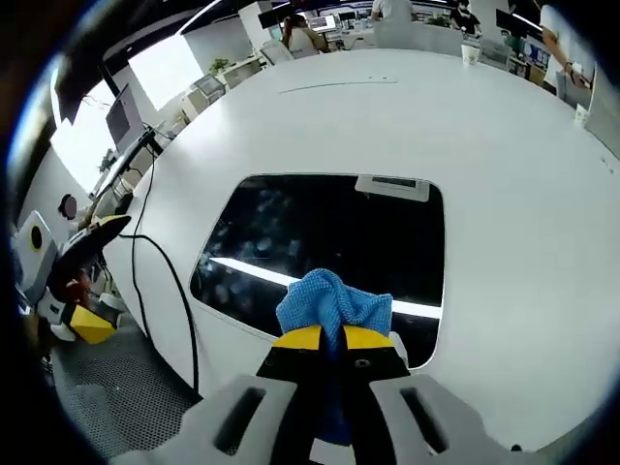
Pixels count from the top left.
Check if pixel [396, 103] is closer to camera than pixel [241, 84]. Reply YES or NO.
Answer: YES
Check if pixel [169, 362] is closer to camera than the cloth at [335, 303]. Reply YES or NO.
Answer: NO
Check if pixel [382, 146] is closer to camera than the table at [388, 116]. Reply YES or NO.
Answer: YES
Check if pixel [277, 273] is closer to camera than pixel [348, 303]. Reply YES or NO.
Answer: NO
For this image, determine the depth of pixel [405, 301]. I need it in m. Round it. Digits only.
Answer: 0.12
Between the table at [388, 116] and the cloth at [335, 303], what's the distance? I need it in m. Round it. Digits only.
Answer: 0.27
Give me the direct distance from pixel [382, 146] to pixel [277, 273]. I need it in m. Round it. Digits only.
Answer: 0.18
